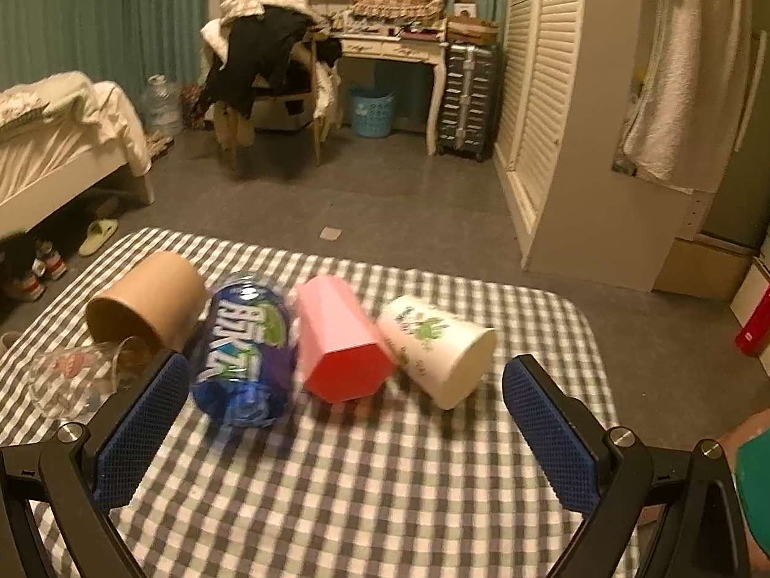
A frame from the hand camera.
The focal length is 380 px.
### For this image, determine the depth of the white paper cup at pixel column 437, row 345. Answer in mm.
250 millimetres

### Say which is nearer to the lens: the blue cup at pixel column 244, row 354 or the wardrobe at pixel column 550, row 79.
the blue cup

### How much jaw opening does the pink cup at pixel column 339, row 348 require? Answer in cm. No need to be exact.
6 centimetres

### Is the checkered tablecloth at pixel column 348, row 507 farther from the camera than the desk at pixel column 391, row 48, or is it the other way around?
the desk

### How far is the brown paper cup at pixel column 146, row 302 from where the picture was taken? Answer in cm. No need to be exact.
24 centimetres

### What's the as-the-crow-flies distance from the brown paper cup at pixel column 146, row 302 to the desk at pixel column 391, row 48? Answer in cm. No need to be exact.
213 centimetres

